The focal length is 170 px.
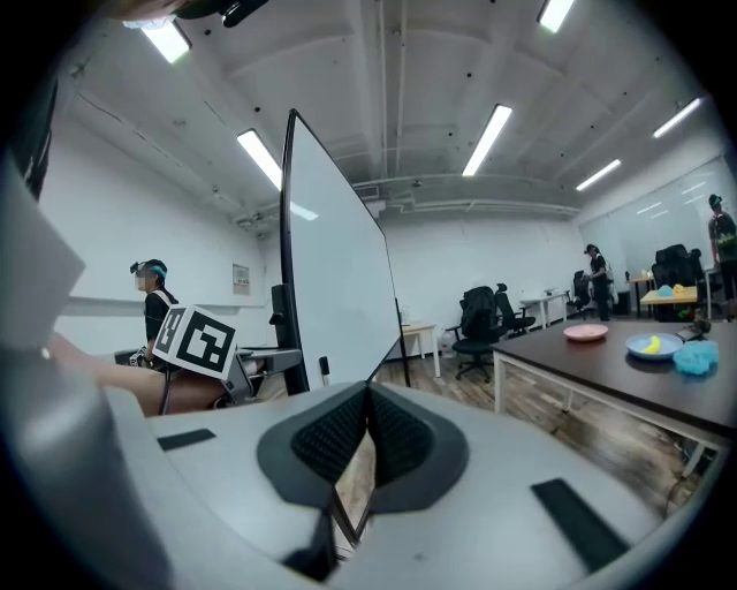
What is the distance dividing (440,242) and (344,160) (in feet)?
7.492

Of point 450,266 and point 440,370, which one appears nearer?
point 440,370

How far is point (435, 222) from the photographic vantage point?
3.269 m

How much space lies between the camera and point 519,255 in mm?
3145

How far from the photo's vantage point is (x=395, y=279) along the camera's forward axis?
3248 mm

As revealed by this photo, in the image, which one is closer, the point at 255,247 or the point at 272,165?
the point at 272,165

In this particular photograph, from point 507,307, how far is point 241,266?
512.1 centimetres

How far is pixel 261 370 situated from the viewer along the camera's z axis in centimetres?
19.9

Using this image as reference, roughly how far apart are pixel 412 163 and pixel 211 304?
158.71 inches

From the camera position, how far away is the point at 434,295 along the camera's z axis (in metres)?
3.182

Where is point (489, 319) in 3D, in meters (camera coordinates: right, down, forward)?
(1.535, 0.309, 1.991)

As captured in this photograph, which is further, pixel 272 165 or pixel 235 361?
pixel 272 165

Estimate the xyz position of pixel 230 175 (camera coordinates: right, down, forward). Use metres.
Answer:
(-2.095, -1.793, 1.853)

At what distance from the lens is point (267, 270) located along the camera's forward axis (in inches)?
130.85

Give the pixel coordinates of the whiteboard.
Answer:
(334, 288)

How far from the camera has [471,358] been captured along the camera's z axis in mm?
2576

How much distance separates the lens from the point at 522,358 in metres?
0.719

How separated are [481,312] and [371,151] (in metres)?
2.765
